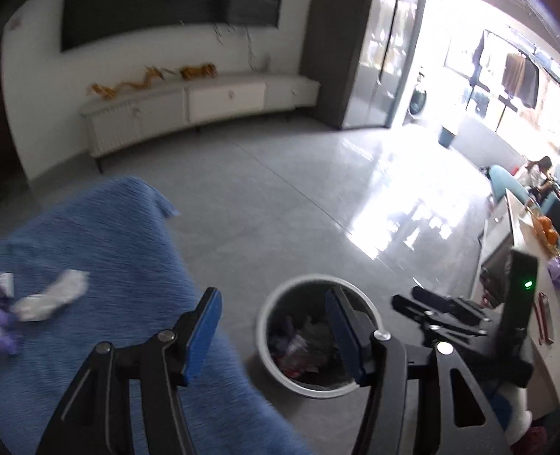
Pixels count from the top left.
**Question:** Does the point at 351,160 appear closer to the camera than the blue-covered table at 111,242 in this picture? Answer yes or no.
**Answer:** no

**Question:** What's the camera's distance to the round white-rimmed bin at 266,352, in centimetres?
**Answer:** approximately 34.1cm

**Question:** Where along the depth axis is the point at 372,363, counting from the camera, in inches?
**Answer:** approximately 2.5in

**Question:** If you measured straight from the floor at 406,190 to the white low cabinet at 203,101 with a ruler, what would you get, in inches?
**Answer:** approximately 57.3in

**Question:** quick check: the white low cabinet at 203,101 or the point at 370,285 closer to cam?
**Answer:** the point at 370,285

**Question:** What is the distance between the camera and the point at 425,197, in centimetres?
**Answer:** approximately 134.9cm

